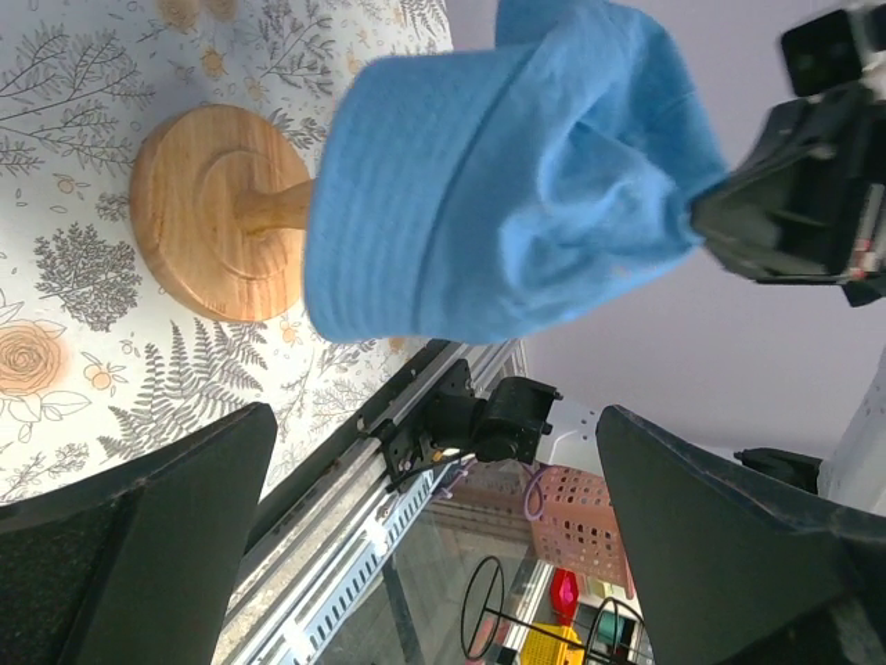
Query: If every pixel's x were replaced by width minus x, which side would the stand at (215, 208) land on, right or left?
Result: Right.
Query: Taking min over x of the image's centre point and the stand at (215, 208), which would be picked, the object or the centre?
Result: The object.
